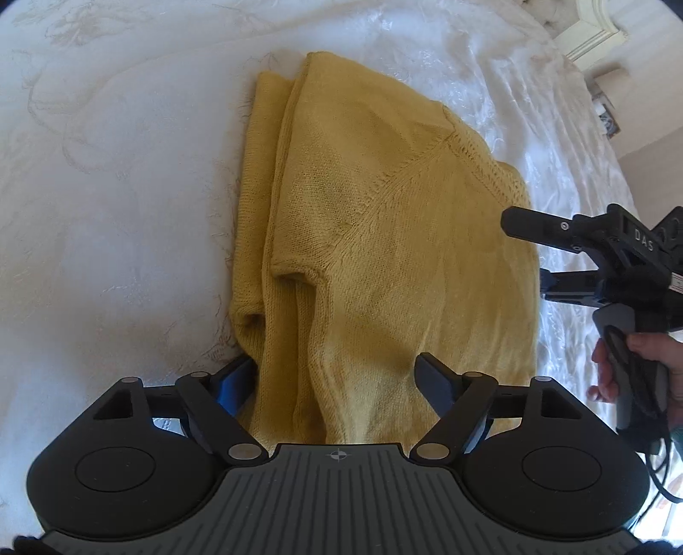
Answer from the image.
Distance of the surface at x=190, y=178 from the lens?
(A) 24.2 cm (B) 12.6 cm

B

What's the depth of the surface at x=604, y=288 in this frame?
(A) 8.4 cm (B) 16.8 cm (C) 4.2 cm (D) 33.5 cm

B

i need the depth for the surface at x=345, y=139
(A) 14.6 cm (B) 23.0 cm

A

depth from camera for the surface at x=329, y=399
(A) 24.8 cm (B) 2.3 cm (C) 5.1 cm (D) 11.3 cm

D

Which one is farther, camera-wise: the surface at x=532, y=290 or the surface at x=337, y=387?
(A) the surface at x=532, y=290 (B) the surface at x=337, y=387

A

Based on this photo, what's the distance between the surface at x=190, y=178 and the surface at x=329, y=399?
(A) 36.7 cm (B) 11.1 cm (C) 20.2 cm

B

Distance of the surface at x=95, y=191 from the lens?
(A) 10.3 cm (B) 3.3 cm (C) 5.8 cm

A

